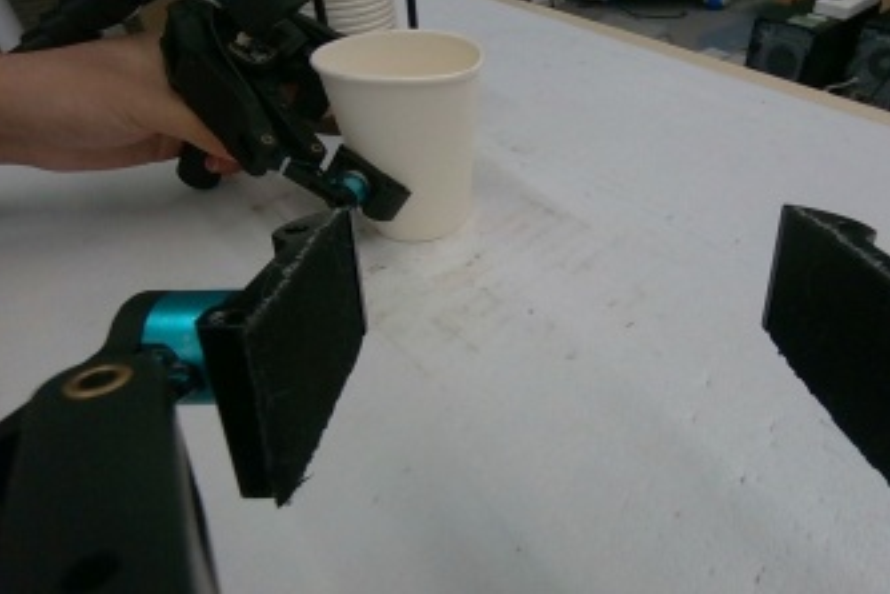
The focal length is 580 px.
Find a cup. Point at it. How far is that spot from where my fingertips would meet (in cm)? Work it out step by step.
Where the fingertips would meet: at (564, 307), depth ≈ 11.2 cm
Cup: at (403, 97), depth ≈ 24.7 cm
Forward = object depth - fingertip depth = 24.7 - 11.2 = 13.5 cm
Right of the fingertips ≈ -5.8 cm
Down from the fingertips ≈ -8.2 cm
Straight-line distance = sqrt(forward^2 + right^2 + down^2) = sqrt(13.5^2 + (-5.8)^2 + (-8.2)^2) = 16.8 cm
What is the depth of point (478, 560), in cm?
18.1
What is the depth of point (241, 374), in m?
0.07
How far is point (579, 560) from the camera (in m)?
0.18
